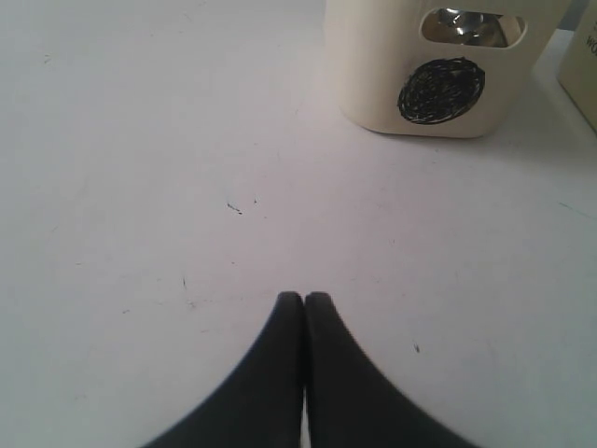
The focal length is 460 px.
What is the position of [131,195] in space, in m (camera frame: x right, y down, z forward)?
(-0.114, -0.005, 0.320)

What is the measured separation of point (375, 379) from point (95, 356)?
19.7cm

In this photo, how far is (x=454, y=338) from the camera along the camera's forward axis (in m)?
0.27

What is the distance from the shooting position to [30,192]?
309mm

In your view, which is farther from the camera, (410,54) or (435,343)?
(410,54)

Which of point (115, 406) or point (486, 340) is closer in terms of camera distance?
point (115, 406)

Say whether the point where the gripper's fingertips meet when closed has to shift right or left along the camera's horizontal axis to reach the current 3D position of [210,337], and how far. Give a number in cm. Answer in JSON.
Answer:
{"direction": "left", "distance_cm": 4.8}

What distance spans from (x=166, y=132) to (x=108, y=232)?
0.386ft

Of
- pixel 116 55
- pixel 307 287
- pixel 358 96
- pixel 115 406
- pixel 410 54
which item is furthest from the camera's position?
pixel 116 55

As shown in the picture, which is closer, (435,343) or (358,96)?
(435,343)

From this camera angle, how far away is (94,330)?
0.793ft

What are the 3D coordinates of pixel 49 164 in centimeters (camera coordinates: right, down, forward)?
(-17.7, -2.8, 33.3)

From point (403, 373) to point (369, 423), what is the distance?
0.20 m

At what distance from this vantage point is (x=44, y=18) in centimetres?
50.1

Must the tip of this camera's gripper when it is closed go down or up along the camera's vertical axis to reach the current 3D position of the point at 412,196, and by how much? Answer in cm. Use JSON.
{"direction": "up", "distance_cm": 3.7}

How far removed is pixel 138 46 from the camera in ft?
1.58

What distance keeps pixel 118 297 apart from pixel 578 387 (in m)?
0.26

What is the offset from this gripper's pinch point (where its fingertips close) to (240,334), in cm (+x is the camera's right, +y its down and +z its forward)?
(-3.3, 4.0, 13.1)

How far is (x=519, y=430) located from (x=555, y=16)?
0.27m

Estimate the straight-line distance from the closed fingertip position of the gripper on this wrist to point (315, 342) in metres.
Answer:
0.03

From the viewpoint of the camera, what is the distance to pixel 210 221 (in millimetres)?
311

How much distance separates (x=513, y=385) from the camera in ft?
0.82

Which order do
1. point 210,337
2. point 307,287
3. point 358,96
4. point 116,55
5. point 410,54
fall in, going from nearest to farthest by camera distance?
point 210,337
point 307,287
point 410,54
point 358,96
point 116,55

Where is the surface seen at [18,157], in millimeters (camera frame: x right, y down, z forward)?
(-201, -33, 334)

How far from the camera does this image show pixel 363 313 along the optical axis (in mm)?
271

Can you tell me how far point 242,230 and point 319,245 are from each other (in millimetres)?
53

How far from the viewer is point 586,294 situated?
0.997ft
